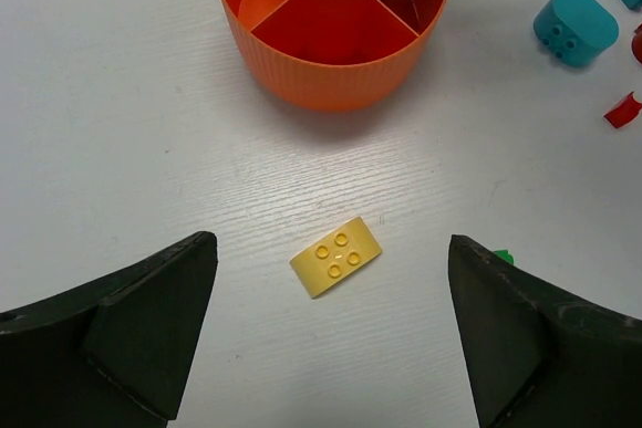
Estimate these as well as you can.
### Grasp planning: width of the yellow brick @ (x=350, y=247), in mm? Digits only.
31

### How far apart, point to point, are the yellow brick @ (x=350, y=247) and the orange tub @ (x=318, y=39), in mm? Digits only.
149

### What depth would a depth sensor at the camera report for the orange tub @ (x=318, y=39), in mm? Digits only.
306

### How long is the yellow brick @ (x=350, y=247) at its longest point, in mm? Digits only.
61

